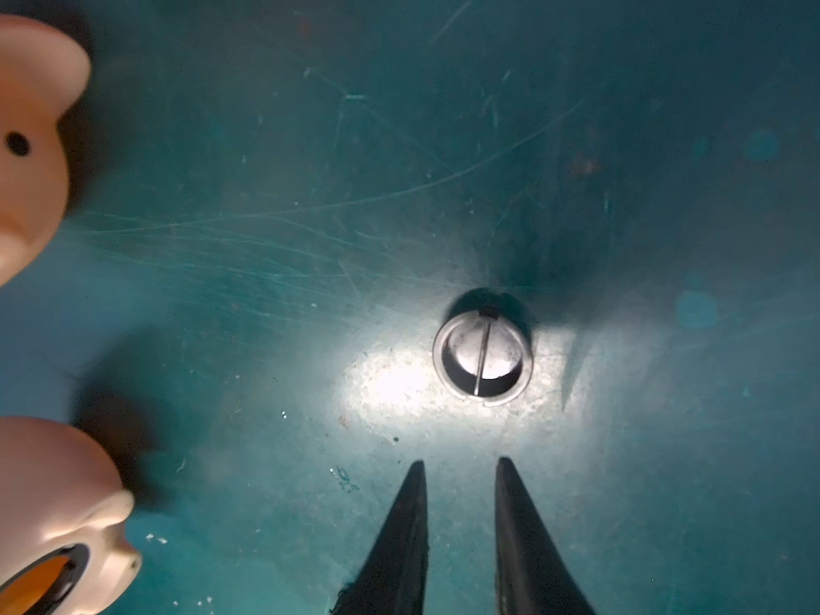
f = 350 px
> What translation of the gripper, in its own frame, lands the fingertips on the small round plug near <483, 349>, in cm? Round it. Write numbers in words.
One centimetre right, one centimetre up, four centimetres forward
